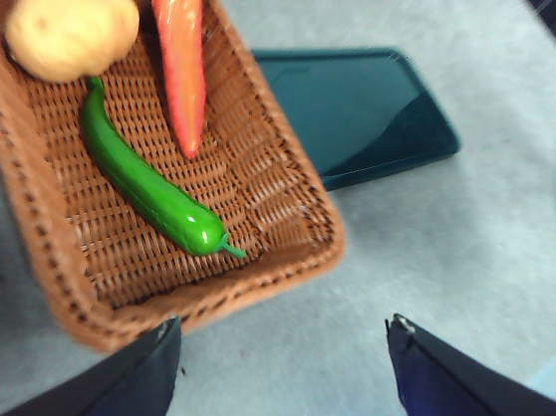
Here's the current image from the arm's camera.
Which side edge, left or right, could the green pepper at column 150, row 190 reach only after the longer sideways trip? Right
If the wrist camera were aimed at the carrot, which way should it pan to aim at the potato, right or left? Left
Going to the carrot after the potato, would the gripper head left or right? Right
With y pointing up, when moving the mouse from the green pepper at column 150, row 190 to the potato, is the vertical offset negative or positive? Positive
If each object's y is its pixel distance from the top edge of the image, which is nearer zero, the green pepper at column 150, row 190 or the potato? The potato
